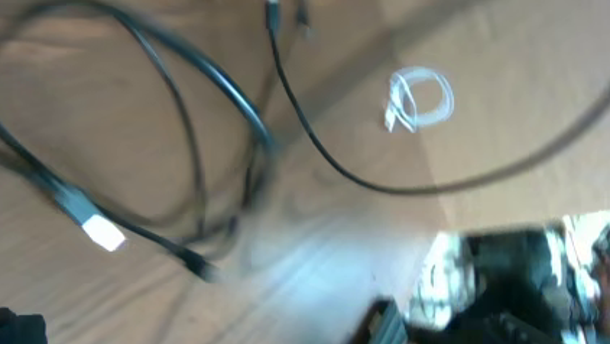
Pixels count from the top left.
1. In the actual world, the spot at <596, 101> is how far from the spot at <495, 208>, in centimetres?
23.9 cm
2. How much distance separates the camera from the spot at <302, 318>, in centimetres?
The depth is 47.8 cm.
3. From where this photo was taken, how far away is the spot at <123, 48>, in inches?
Roughly 13.5 in from the viewpoint.
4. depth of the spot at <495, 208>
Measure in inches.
I'd estimate 35.3 in.
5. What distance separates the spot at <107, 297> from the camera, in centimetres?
29.4 cm.
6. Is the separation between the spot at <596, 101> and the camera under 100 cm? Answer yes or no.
yes
